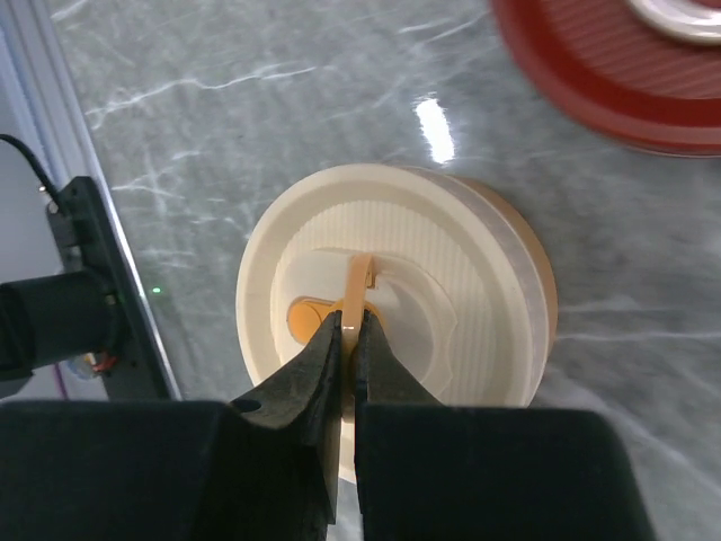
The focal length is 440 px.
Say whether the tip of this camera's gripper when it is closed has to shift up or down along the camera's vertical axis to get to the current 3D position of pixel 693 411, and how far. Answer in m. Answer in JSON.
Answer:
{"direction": "down", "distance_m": 0.035}

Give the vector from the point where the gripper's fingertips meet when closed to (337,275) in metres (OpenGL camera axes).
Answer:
(-0.005, 0.016, -0.004)

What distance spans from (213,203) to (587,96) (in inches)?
8.89

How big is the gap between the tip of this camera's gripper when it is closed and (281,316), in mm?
35

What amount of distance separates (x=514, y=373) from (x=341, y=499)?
0.208 ft

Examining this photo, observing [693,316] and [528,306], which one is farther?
[693,316]

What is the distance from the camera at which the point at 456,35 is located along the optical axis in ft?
0.61

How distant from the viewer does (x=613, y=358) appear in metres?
0.17

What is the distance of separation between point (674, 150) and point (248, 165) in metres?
0.21

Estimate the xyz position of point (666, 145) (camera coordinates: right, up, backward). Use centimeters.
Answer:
(7.1, 2.9, -10.5)

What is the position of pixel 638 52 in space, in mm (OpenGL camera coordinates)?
(66, 53, -108)

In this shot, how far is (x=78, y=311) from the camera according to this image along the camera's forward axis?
309 millimetres

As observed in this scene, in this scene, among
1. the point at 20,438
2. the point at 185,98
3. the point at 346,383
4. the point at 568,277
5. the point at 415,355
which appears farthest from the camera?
the point at 185,98

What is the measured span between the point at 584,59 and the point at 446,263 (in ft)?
0.22

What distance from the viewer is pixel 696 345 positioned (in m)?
0.16

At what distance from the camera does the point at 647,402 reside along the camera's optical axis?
0.17 meters

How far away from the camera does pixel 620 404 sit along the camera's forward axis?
6.89 inches

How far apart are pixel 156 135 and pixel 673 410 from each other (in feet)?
1.06

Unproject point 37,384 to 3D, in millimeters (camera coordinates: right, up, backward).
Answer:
(-327, -115, -432)

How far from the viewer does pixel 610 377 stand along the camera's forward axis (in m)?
0.18

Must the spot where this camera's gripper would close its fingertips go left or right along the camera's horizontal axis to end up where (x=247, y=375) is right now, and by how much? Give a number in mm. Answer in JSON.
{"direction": "left", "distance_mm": 73}

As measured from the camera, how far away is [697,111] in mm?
103

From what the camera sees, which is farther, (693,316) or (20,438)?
(693,316)

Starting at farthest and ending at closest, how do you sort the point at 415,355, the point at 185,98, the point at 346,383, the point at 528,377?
the point at 185,98
the point at 415,355
the point at 528,377
the point at 346,383

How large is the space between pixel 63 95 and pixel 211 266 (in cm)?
20.3

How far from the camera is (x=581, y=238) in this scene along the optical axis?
17.3 centimetres
